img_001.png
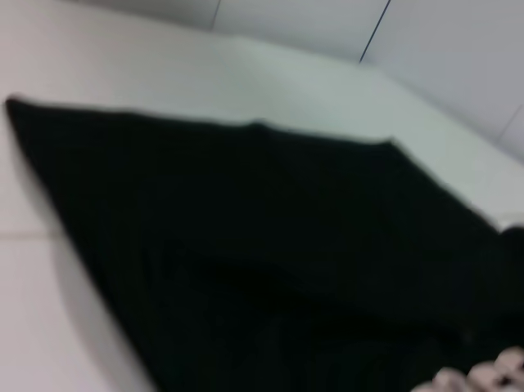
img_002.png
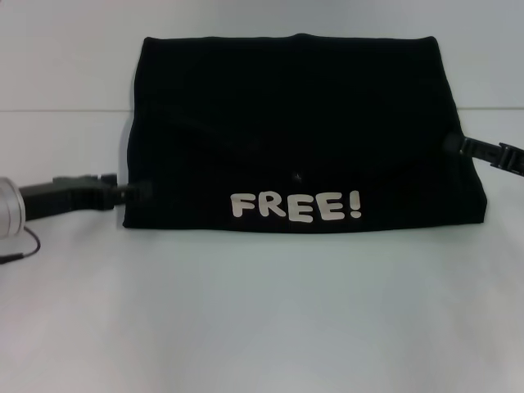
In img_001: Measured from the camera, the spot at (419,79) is 107.5 cm away.
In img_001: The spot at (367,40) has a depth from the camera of 116.3 cm.
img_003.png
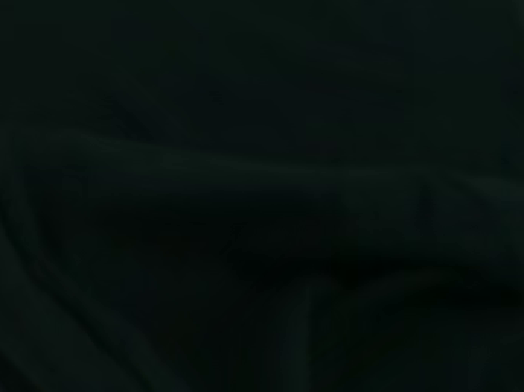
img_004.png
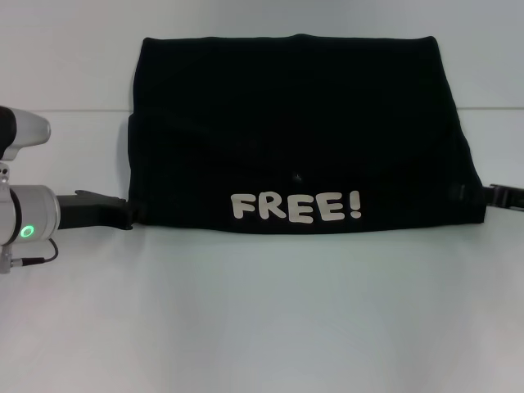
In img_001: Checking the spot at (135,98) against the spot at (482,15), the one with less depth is the spot at (135,98).
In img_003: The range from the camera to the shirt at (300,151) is 36.6 cm.
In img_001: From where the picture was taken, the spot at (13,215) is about 35.4 cm away.
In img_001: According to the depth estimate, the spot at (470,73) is 99.0 cm from the camera.
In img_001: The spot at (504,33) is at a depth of 93.7 cm.
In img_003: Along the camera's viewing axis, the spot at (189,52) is 39.1 cm out.
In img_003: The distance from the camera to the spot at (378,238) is 31.5 cm.
